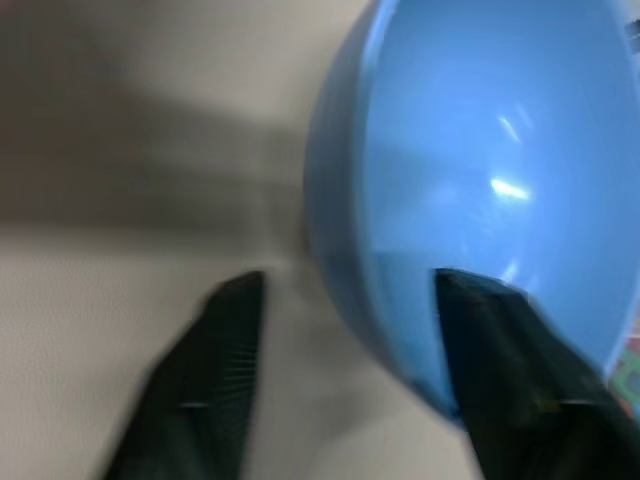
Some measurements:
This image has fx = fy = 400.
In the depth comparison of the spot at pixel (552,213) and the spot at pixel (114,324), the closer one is the spot at pixel (114,324).
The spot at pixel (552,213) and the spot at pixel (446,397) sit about 120 millimeters from each other.
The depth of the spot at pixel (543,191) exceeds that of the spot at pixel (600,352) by 22 millimeters.
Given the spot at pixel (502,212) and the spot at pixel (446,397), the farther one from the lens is the spot at pixel (502,212).
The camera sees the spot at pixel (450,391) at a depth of 87 millimeters.
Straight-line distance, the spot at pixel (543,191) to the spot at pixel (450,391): 121 millimeters.
